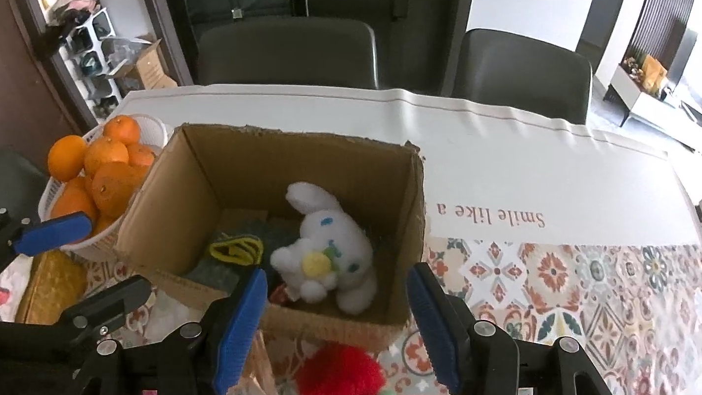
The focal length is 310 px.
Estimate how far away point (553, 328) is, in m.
0.277
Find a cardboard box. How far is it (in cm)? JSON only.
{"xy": [211, 173], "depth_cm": 32.8}
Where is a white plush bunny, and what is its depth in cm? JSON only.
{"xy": [332, 253], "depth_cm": 27.4}
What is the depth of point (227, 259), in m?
0.301
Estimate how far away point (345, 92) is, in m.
0.545
